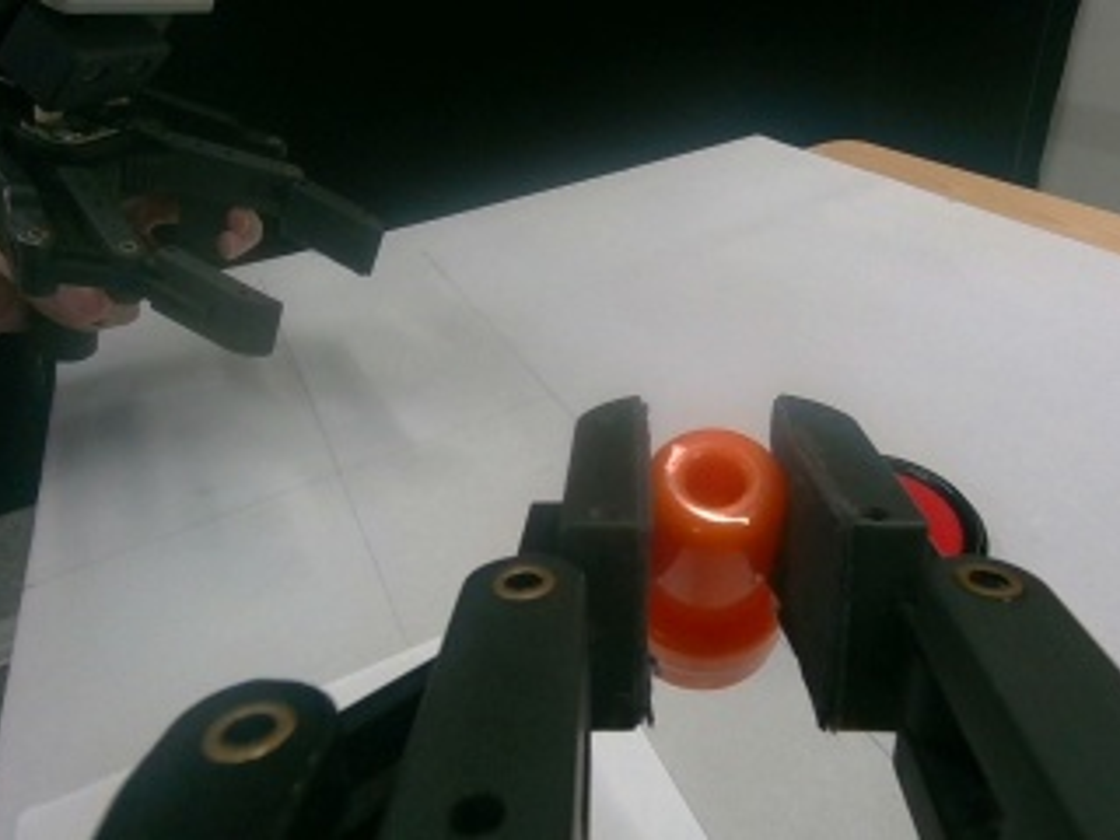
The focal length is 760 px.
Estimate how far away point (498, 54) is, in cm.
71.8
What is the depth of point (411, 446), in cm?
30.5
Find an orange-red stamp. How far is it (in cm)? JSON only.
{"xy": [712, 523], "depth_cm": 9.1}
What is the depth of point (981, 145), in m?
1.34
